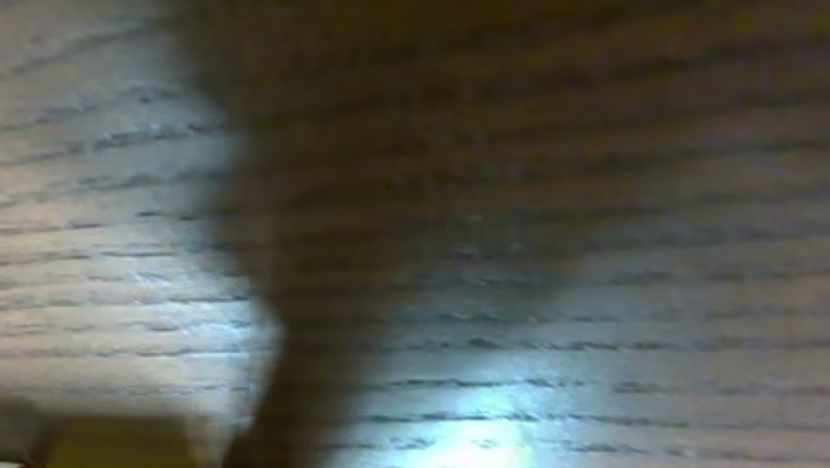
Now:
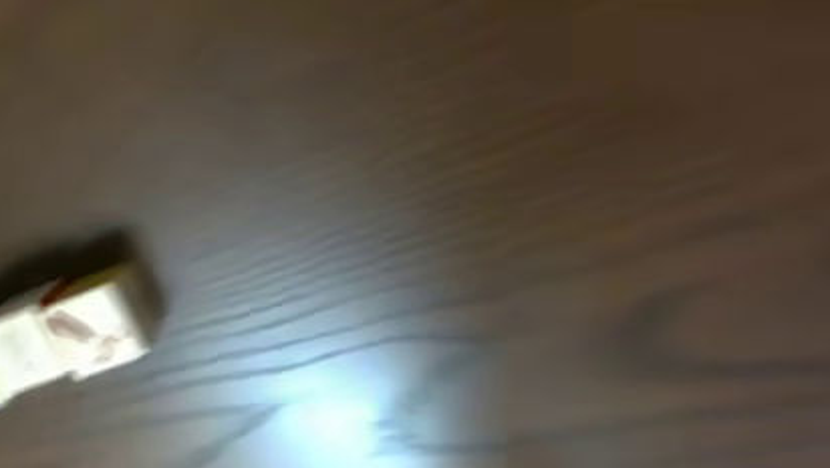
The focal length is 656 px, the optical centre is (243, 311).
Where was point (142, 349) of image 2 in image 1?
out of view
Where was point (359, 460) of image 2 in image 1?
out of view
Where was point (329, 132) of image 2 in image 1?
[805, 398]
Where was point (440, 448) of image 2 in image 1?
out of view
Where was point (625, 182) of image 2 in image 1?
out of view
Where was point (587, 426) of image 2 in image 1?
out of view
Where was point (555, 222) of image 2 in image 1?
out of view
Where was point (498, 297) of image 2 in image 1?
out of view
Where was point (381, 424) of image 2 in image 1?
out of view
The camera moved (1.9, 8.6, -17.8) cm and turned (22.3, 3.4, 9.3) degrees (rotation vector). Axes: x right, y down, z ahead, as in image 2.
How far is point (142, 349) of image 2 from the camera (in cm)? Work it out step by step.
Same point in image 1: out of view, so can't triangulate
Estimated depth ≈ 24.2 cm
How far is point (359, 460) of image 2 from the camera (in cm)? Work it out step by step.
Same point in image 1: out of view, so can't triangulate
Estimated depth ≈ 28.1 cm
